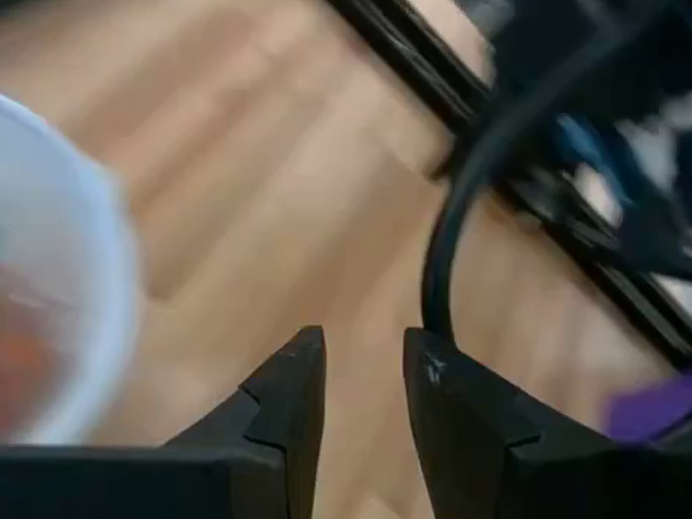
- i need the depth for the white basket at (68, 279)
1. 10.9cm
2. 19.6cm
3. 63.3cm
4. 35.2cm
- 2
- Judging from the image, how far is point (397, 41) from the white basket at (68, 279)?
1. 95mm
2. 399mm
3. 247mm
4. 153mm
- 2
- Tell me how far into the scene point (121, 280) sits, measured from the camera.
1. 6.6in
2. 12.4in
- 1
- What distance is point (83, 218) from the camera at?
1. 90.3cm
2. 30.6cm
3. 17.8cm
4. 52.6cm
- 3
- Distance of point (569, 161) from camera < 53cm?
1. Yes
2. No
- 1
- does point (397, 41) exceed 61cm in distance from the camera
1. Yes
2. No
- 2
